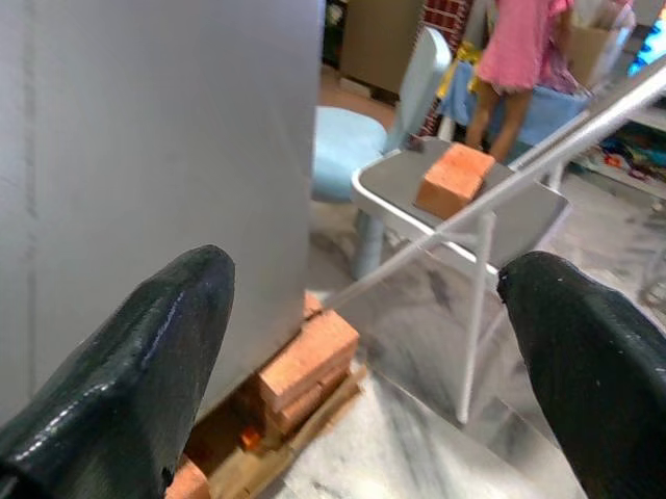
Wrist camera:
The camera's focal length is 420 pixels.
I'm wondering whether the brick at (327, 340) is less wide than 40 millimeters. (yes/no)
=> No
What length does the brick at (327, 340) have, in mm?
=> Maybe 213 millimeters.
